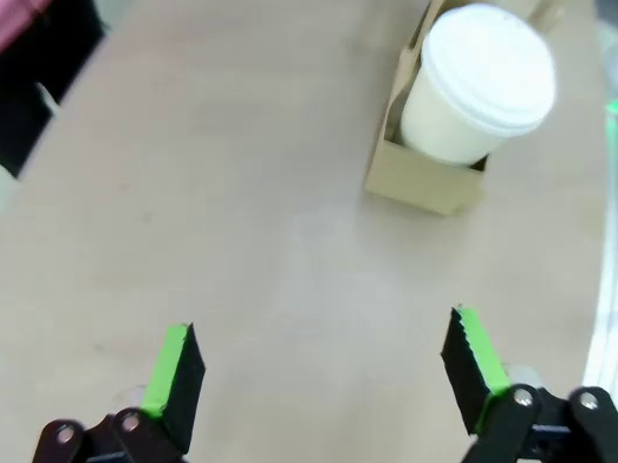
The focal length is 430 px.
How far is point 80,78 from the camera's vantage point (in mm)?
431

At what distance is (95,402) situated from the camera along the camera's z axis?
32.5 centimetres

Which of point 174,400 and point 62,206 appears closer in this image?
point 174,400

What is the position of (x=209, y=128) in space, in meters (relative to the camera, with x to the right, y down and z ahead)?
(-0.099, -0.103, 0.411)

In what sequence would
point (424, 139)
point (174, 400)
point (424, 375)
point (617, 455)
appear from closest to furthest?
point (617, 455)
point (174, 400)
point (424, 139)
point (424, 375)

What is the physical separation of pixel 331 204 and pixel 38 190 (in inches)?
11.99

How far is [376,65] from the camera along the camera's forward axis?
1.444ft

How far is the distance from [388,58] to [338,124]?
0.354 feet

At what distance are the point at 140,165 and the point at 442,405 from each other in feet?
1.176

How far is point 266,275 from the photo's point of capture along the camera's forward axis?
367 mm

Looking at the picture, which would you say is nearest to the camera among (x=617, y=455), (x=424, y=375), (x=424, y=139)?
(x=617, y=455)

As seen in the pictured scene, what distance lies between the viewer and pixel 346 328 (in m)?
0.354

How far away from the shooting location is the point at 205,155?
402 millimetres

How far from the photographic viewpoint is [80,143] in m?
0.404

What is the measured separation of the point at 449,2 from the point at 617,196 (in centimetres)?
51.3

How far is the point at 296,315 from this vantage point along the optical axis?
1.170 feet

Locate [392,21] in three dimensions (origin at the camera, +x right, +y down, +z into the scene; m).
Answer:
(0.101, -0.249, 0.463)

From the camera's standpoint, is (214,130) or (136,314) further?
(214,130)

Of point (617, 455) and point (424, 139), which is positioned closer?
point (617, 455)

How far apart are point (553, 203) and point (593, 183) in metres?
0.071

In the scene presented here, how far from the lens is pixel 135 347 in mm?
343

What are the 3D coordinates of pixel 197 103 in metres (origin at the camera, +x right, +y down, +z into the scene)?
(-0.115, -0.133, 0.421)

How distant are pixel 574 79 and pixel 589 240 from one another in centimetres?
21.8
